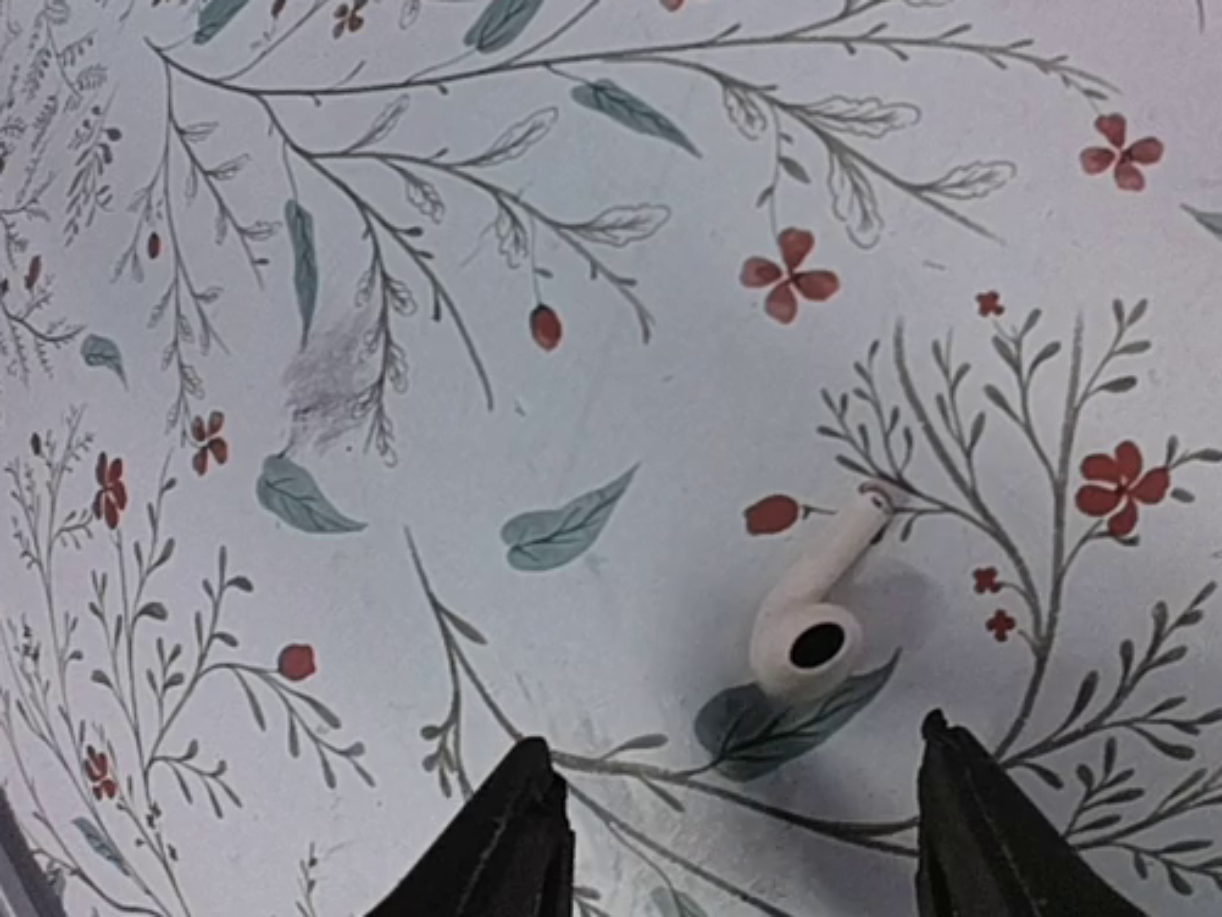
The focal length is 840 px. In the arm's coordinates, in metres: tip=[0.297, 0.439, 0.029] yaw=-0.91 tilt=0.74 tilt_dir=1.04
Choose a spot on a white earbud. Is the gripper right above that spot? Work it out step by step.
White earbud: at (806, 645)
Spot straight below the gripper: (785, 737)
Offset right in the picture ≈ 0.004 m
Offset up in the picture ≈ 0.015 m
Picture right, in the arm's axes = (cos(yaw), sin(yaw)) = (cos(-0.91), sin(-0.91)) = (0.614, -0.790)
Picture up, in the arm's axes = (-sin(yaw), cos(yaw)) = (0.790, 0.614)
Move = offset right × picture right + offset up × picture up = 0.004 × (0.614, -0.790) + 0.015 × (0.790, 0.614) = (0.014, 0.006) m
Target = tip + move = (0.297, 0.439) + (0.014, 0.006) = (0.311, 0.445) m
Distance to move = √(0.014² + 0.006²) = 0.015 m
Lined up (within 0.02 m)? 0.015 < 0.02, so yes
